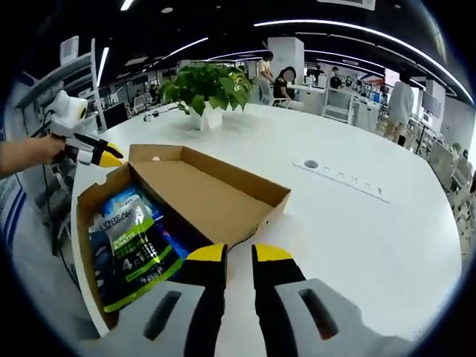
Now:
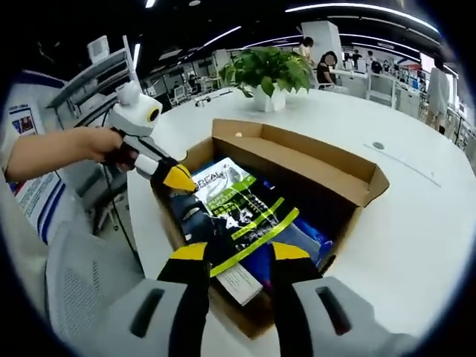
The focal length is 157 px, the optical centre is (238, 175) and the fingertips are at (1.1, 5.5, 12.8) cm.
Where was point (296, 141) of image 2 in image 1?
[211, 166]
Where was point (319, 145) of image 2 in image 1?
[232, 170]
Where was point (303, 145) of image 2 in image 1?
[218, 170]
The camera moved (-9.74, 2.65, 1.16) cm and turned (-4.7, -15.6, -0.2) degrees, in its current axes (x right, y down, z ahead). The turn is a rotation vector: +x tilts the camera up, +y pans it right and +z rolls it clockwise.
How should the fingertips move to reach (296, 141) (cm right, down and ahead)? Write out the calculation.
Same point in image 1: (211, 166)
Lens distortion: too large to triangulate
Estimated depth ~ 32.8 cm
Right of the camera ~ 12.8 cm
Down from the camera ~ -7.6 cm
From the fingertips = (right, down, depth) - fingertips = (12.8, -7.6, 32.8) - (1.1, 5.5, 12.8) = (11.7, -13.1, 20.0) cm
Is that point where the fingertips would close? no
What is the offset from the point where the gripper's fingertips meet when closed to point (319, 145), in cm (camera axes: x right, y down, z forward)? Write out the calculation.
Same point in image 1: (232, 170)
Lens distortion: too large to triangulate
Estimated depth ~ 28.7 cm
Right of the camera ~ 16.5 cm
Down from the camera ~ -6.2 cm
From the fingertips = (right, down, depth) - fingertips = (16.5, -6.2, 28.7) - (1.1, 5.5, 12.8) = (15.4, -11.7, 15.9) cm
Is that point where the fingertips would close? no
